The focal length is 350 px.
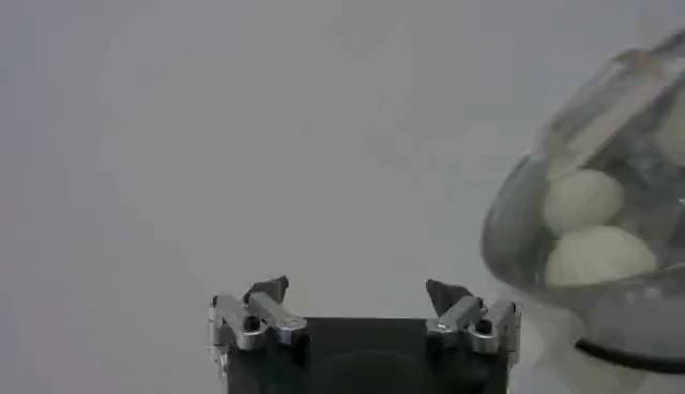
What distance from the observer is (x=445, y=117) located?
61.0 centimetres

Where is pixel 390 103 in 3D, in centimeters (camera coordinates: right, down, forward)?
(8.6, -16.2, 60.8)

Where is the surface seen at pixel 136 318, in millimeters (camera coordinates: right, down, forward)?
(-354, 211, 609)

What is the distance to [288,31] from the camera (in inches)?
23.42

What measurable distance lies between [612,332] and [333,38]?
1.791ft

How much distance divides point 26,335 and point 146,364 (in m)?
0.21

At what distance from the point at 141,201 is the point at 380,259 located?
42.6 cm

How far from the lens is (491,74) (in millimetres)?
597

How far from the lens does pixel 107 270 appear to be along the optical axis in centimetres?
60.8

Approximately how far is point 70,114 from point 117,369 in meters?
0.46

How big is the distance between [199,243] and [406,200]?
0.37 metres

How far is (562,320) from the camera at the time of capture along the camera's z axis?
0.24 m

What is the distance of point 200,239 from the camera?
0.61 meters

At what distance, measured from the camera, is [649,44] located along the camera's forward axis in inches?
22.49

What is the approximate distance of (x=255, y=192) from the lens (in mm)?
601

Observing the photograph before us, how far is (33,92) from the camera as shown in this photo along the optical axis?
59.5 centimetres

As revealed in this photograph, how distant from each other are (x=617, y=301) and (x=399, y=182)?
43.2 centimetres

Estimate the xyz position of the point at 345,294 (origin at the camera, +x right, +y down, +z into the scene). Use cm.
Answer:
(0.9, 17.6, 63.6)
